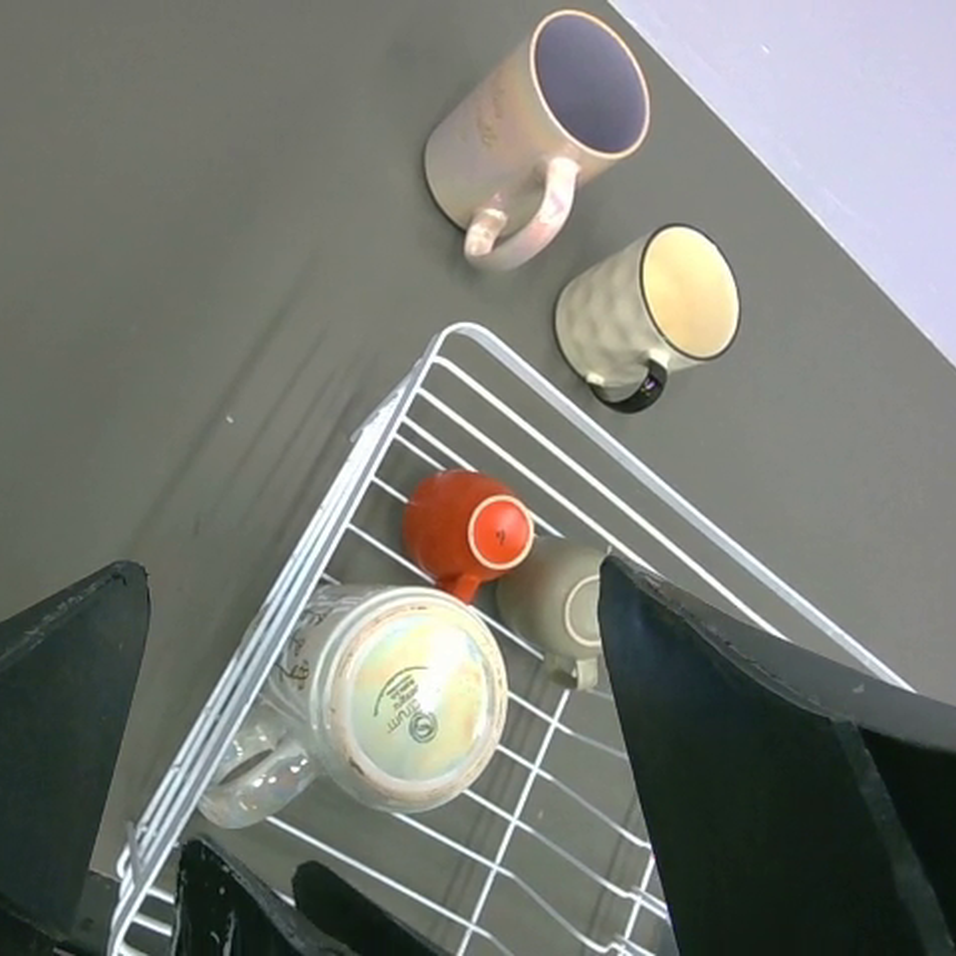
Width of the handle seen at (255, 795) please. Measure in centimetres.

3.3 centimetres

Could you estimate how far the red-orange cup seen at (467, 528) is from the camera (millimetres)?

The camera is 392 millimetres from the red-orange cup seen at (467, 528).

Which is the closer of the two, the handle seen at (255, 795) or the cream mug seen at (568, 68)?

The handle is closer to the camera.

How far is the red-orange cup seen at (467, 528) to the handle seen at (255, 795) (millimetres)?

approx 165 millimetres

